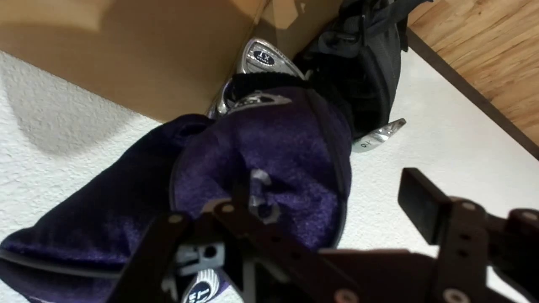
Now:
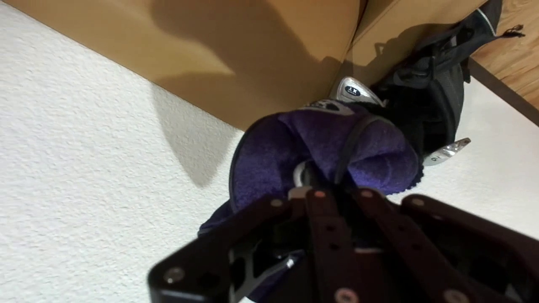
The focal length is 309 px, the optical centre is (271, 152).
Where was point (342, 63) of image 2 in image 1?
[257, 24]
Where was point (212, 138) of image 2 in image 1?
[82, 121]
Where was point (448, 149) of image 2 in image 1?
[380, 132]
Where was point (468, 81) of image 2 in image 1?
[406, 50]
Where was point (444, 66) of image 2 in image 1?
[376, 28]
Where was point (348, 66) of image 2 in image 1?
[266, 26]
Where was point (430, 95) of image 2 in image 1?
[361, 65]
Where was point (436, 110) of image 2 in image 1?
[367, 84]
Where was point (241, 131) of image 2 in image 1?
[129, 110]
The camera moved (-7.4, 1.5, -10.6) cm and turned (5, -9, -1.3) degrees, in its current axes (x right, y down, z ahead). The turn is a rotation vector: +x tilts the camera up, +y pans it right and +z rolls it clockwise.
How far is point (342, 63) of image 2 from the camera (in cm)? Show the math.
Same point in image 1: (257, 24)
Lens distortion: small
Corrected for the turn = (257, 24) rotated by (-5, 9, 1.3) degrees = (308, 54)
Disparity in x = 308 − 342 = -34 px
Pixels from centre = 308 − 271 = 37 px
Depth = (focal length × move right − pixels from centre × move ahead) ÷ disparity = (309 × (-7.4) − 37 × (-10.6)) ÷ (-34) = (-2286.6 − (-392.2)) ÷ (-34) = -1894.4 ÷ (-34) = 55.7 cm
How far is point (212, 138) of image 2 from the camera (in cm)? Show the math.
Same point in image 1: (82, 121)
Lens distortion: small
Corrected for the turn = (82, 121) rotated by (-5, 9, 1.3) degrees = (144, 146)
Disparity in x = 144 − 212 = -68 px
Pixels from centre = 144 − 271 = -127 px
Depth = (focal length × move right − pixels from centre × move ahead) ÷ disparity = (309 × (-7.4) − (-127) × (-10.6)) ÷ (-68) = (-2286.6 − 1346.2) ÷ (-68) = -3632.8 ÷ (-68) = 53.4 cm
